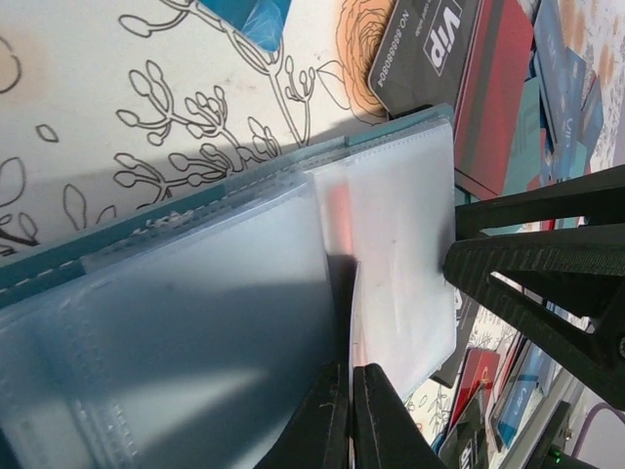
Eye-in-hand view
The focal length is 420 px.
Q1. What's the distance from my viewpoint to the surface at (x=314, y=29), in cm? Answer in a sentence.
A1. The camera is 10.5 cm from the surface at (x=314, y=29).

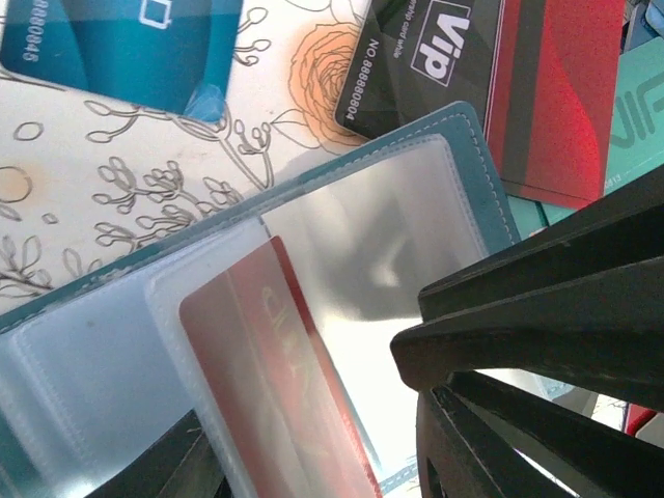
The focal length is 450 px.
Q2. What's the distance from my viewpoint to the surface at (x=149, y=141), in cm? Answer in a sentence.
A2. The camera is 11.8 cm from the surface at (x=149, y=141).

